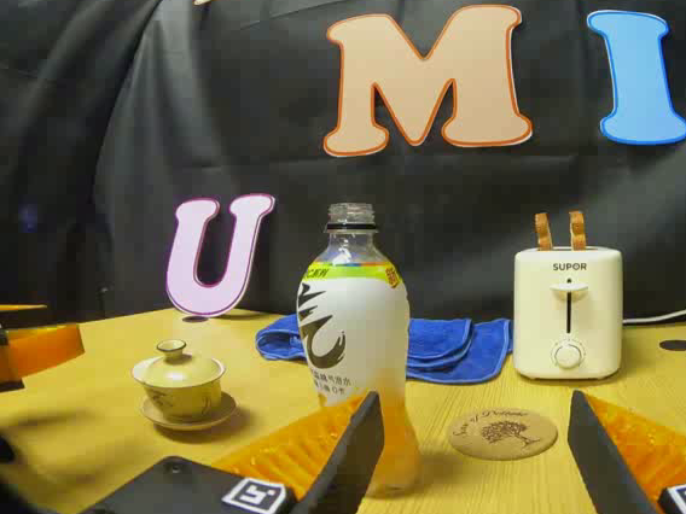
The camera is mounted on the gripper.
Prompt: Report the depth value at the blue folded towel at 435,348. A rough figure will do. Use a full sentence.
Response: The estimated depth of the blue folded towel at 435,348 from the camera is 20 inches.

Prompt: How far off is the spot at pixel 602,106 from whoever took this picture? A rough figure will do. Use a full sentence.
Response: The camera sees the spot at pixel 602,106 at a depth of 18 inches.

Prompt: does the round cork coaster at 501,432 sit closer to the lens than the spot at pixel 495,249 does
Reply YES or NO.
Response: YES

